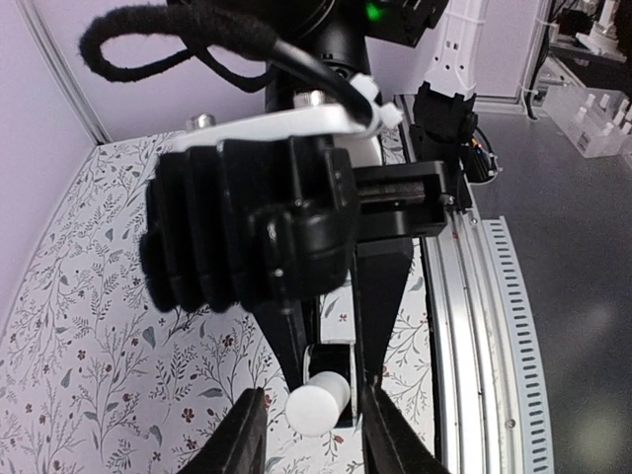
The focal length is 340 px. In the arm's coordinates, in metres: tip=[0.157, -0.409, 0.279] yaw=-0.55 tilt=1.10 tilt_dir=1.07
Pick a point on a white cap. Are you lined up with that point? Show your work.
White cap: at (314, 405)
Where the gripper would land, going straight down: (314, 402)
Offset right in the image ≈ 0.001 m
Offset up in the image ≈ -0.002 m
Image right, in the arm's axes = (cos(yaw), sin(yaw)) = (cos(-0.55), sin(-0.55)) = (0.853, -0.523)
Image up, in the arm's axes = (-sin(yaw), cos(yaw)) = (0.523, 0.853)
Move = offset right × image right + offset up × image up = 0.001 × (0.853, -0.523) + (-0.002) × (0.523, 0.853) = (0.000, -0.002) m
Target = tip + move = (0.157, -0.409) + (0.000, -0.002) = (0.157, -0.411) m
Length of the move = √(0.000² + (-0.002)²) = 0.002 m
Lined up (within 0.02 m)? 0.002 < 0.02, so yes
